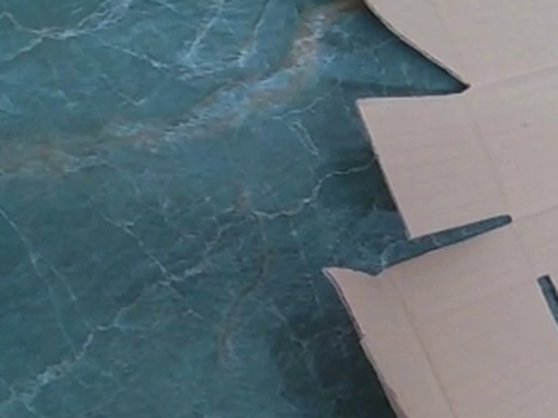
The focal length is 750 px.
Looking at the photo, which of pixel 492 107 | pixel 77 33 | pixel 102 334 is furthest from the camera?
pixel 492 107

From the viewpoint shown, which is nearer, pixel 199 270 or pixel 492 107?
pixel 199 270

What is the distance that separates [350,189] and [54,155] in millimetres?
72

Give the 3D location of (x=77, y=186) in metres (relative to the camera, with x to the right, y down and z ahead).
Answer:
(-0.046, -0.005, 0.182)

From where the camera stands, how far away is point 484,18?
0.23 m

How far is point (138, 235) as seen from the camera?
0.18 m

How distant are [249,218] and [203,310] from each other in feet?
0.09

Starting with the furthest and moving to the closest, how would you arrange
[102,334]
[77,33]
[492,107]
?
[492,107], [77,33], [102,334]

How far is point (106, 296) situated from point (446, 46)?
11.9cm

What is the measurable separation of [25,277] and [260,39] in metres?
0.09

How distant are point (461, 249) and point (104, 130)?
0.10 meters

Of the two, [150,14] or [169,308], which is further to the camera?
[150,14]

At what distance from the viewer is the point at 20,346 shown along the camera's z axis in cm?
16.7

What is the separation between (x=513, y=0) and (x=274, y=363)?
0.14m

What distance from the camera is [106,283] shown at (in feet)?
0.57

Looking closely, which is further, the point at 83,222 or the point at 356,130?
the point at 356,130

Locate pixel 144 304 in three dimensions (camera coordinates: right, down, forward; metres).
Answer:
(-0.030, 0.022, 0.175)

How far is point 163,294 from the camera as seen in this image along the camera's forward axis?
0.18m

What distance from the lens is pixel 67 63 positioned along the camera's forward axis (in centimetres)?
19.2

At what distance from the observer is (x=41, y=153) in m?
0.18

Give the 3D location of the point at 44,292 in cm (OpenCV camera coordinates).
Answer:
(-5.1, 1.9, 17.2)

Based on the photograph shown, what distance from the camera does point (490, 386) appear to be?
0.19 meters

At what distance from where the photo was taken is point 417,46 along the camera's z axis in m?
0.22
